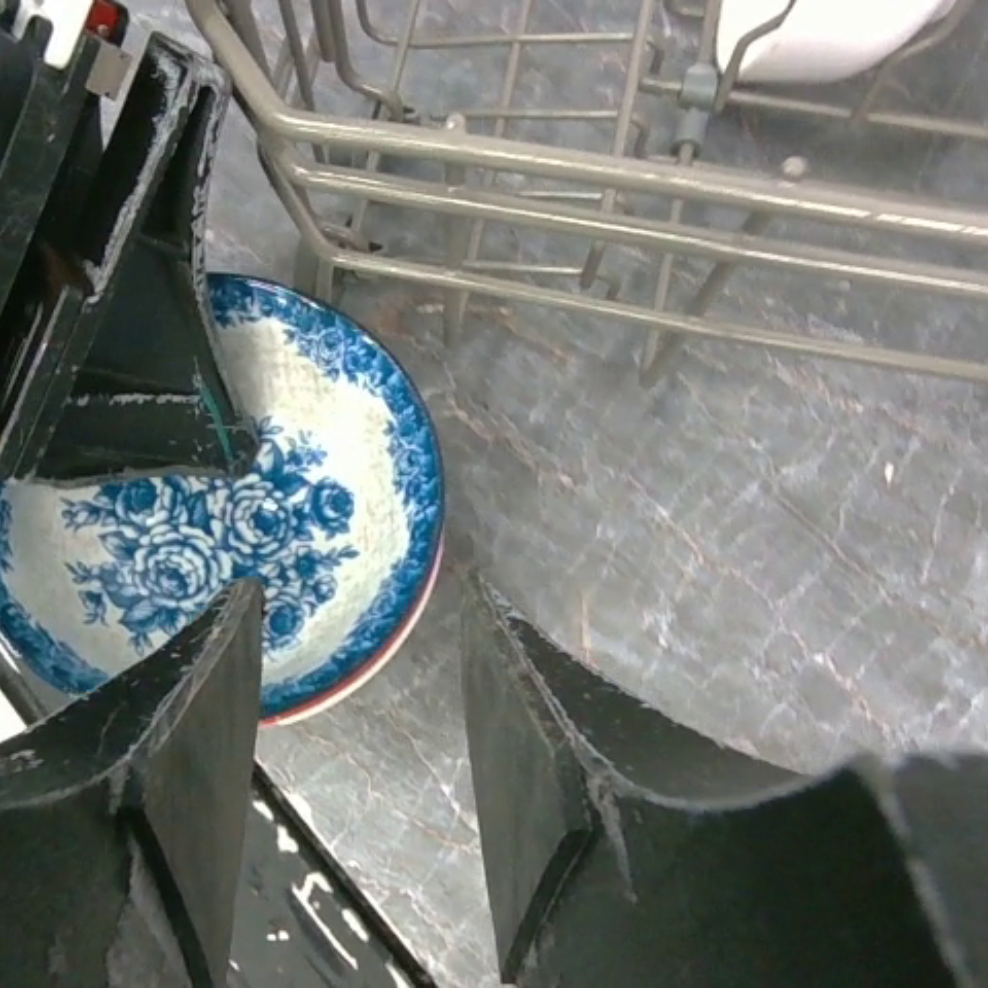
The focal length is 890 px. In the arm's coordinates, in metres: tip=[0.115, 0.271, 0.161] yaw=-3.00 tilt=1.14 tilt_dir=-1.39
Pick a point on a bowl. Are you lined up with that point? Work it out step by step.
Bowl: pixel (99, 565)
Where the gripper would land if lowered straight down: (408, 659)
Gap right in the picture ≈ -0.082 m
Gap up in the picture ≈ 0.022 m
Picture right, in the arm's axes = (cos(yaw), sin(yaw)) = (cos(-3.00), sin(-3.00)) = (-0.990, -0.141)
Picture up, in the arm's axes = (-sin(yaw), cos(yaw)) = (0.141, -0.990)
Move = gap right * picture right + gap up * picture up = -0.082 * (-0.990, -0.141) + 0.022 * (0.141, -0.990) = (0.084, -0.010) m
Target = tip + move = (0.115, 0.271) + (0.084, -0.010) = (0.199, 0.261) m
Length of the move = sqrt(0.084^2 + (-0.010)^2) = 0.085 m
Lined up (within 0.02 m)? 0.085 >= 0.02, so no
